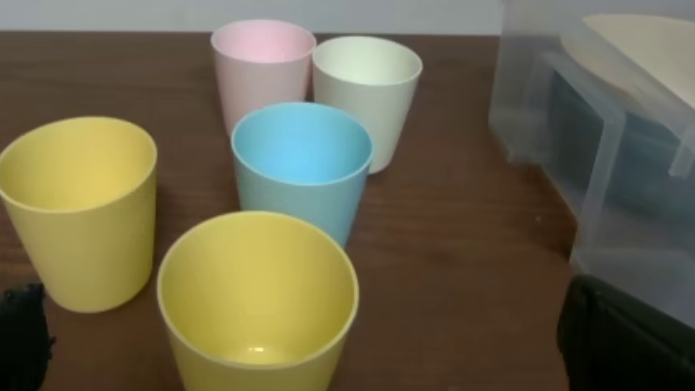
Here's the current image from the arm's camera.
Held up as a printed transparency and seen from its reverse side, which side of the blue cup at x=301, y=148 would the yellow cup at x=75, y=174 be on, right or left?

right

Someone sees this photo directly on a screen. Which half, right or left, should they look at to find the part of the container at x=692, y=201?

right

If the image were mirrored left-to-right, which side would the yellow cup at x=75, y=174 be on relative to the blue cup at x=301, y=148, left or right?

right

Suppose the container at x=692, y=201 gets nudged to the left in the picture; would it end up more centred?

yes

